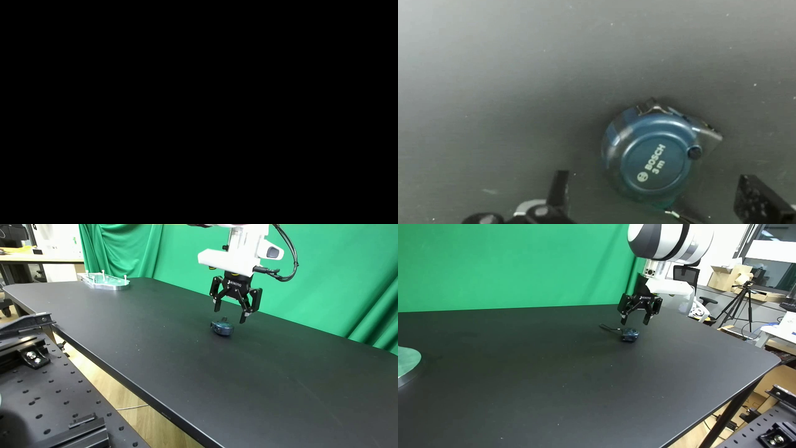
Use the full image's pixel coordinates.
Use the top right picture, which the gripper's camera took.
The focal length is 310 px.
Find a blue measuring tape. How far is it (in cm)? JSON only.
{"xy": [655, 162], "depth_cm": 18.6}
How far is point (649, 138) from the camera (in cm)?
17.9
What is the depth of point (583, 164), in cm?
22.1
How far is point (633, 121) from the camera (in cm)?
18.2
